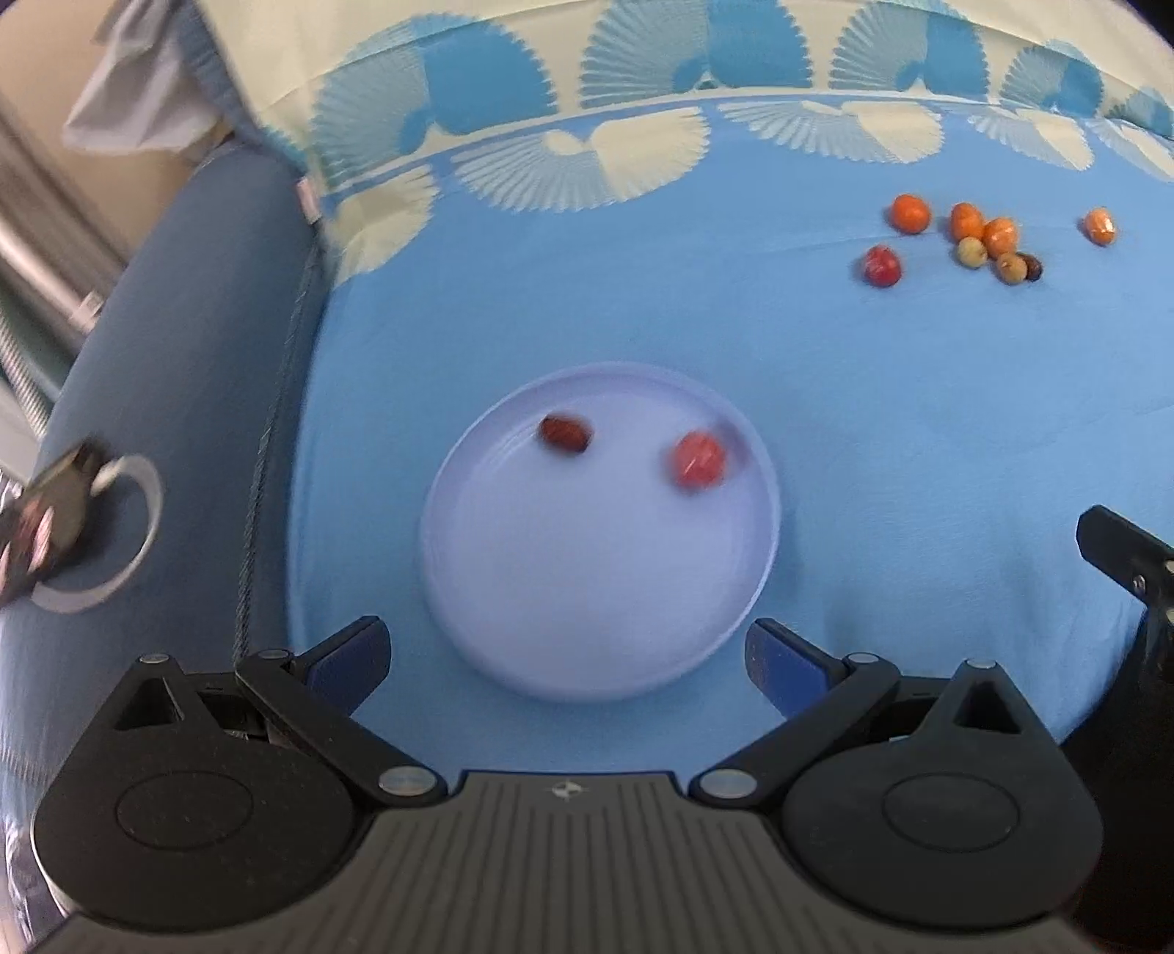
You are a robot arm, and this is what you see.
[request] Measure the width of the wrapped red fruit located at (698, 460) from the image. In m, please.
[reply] 0.032 m
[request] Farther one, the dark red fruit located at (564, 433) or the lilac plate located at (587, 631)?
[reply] the dark red fruit
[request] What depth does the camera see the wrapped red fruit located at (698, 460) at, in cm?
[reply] 29.1 cm
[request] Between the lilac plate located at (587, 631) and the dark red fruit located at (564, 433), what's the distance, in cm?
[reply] 11.8 cm
